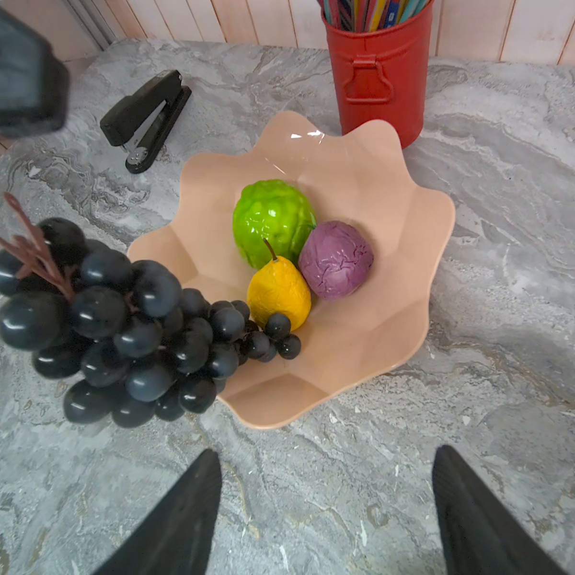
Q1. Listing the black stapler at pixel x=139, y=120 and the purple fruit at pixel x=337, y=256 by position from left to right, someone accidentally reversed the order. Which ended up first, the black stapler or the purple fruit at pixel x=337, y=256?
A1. The purple fruit

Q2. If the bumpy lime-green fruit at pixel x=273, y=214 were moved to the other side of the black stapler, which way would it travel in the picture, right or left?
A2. Left

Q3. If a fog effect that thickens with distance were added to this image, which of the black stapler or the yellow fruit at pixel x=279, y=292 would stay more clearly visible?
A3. The yellow fruit

